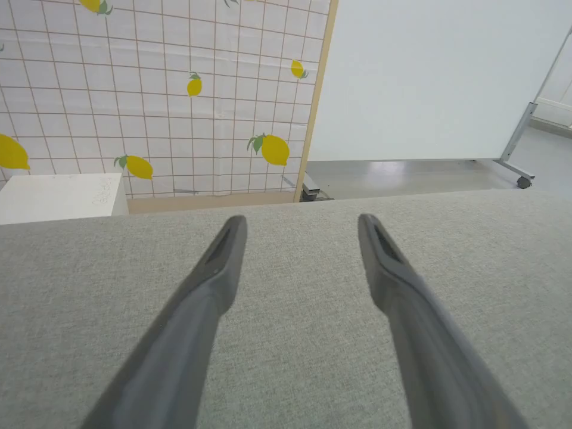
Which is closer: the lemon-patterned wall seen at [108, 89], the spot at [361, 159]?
lemon-patterned wall seen at [108, 89]
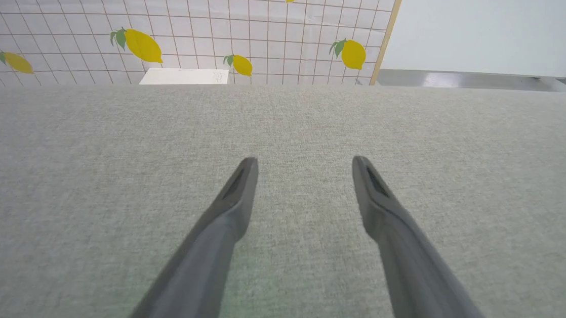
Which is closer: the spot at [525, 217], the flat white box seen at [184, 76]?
spot at [525, 217]
